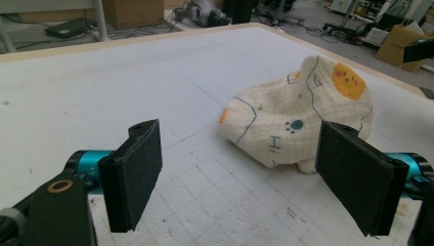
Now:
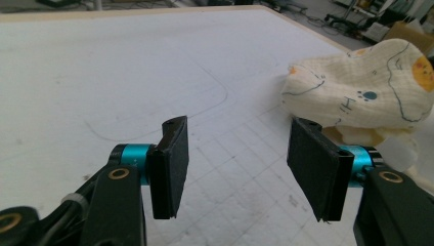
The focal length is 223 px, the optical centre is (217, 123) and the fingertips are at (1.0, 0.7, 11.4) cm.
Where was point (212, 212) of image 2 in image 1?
[211, 228]
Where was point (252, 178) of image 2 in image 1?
[250, 193]
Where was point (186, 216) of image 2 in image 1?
[187, 233]
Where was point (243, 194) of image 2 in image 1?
[241, 208]
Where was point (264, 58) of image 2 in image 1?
[260, 74]
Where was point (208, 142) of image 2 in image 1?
[206, 160]
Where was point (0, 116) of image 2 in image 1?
[13, 148]
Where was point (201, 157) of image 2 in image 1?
[200, 175]
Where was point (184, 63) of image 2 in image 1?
[183, 84]
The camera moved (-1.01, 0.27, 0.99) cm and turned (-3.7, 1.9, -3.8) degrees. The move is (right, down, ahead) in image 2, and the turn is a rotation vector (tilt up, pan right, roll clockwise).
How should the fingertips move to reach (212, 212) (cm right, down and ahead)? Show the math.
Match in image 1: (211, 228)
Lens distortion: small
Without the rotation = (211, 228) rotated by (3.7, -1.9, 3.8) degrees = (198, 210)
Parallax in x = 198 - 212 = -14 px
Pixels from centre = 198 - 217 = -19 px
Depth = (focal length * move right - pixels from centre * move ahead) / parallax = (223 * (-1.01) - (-19) * 0.99) / (-14) = (-225.23 - (-18.81)) / (-14) = -206.42 / (-14) = 14.7 cm
Right of the camera = (x - centre x) * depth / focal length = (212 - 217) * 14.7 / 223 = -0.3 cm
Down from the camera = (y - centre y) * depth / focal length = (212 - 123) * 14.7 / 223 = 5.9 cm
Offset = (right, down, depth) - fingertips = (-0.3, 5.9, 14.7) - (1.0, 0.7, 11.4) = (-1.3, 5.2, 3.3) cm
Is that point where the fingertips would close? no
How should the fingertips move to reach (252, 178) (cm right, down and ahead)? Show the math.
Match in image 1: (250, 193)
Lens distortion: small
Without the rotation = (250, 193) rotated by (3.7, -1.9, 3.8) degrees = (238, 179)
Parallax in x = 238 - 252 = -14 px
Pixels from centre = 238 - 217 = 21 px
Depth = (focal length * move right - pixels from centre * move ahead) / parallax = (223 * (-1.01) - 21 * 0.99) / (-14) = (-225.23 - 20.79) / (-14) = -246.02 / (-14) = 17.6 cm
Right of the camera = (x - centre x) * depth / focal length = (252 - 217) * 17.6 / 223 = 2.8 cm
Down from the camera = (y - centre y) * depth / focal length = (178 - 123) * 17.6 / 223 = 4.3 cm
Offset = (right, down, depth) - fingertips = (2.8, 4.3, 17.6) - (1.0, 0.7, 11.4) = (1.8, 3.6, 6.2) cm
Is that point where the fingertips would close? no
